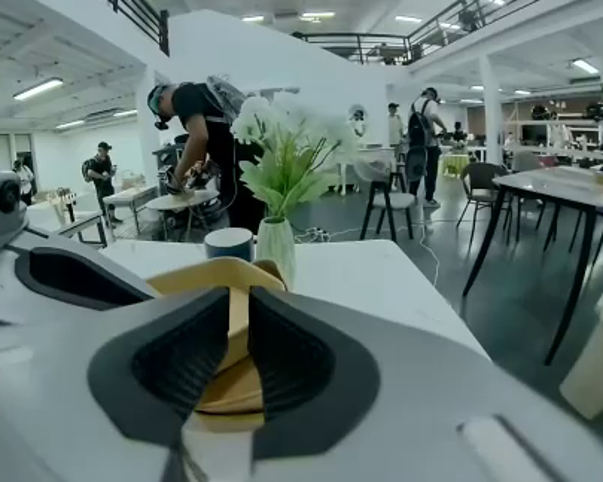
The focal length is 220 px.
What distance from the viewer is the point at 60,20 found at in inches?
22.90

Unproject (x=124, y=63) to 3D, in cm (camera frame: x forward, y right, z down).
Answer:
(189.1, -248.2, -248.4)

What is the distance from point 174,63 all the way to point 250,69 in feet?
4.755

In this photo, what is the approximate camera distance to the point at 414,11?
330.1 centimetres

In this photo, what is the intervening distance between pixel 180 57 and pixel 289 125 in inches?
171.77

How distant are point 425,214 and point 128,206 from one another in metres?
3.779

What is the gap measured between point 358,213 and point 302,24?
13.989ft

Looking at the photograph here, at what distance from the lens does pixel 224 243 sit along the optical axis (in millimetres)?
320

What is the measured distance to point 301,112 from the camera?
20.4 cm

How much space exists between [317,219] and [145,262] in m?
2.478

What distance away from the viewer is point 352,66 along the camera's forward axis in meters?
3.159

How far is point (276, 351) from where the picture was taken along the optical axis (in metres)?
0.094

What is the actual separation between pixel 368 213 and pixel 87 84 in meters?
4.812

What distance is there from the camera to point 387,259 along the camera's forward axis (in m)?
0.457

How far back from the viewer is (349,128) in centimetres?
23.7

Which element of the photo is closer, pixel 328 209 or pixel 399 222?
pixel 399 222

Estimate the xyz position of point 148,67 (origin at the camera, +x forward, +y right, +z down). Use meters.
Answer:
(2.125, -2.180, -2.489)

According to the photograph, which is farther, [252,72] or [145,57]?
[252,72]

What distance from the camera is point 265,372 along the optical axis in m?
0.104

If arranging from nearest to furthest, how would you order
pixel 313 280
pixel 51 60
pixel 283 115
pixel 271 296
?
pixel 271 296
pixel 283 115
pixel 313 280
pixel 51 60

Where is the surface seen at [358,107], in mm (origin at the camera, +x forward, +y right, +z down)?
(3433, 1063, -2168)

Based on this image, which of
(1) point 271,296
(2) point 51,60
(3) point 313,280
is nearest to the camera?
(1) point 271,296

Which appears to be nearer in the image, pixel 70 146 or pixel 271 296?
pixel 271 296
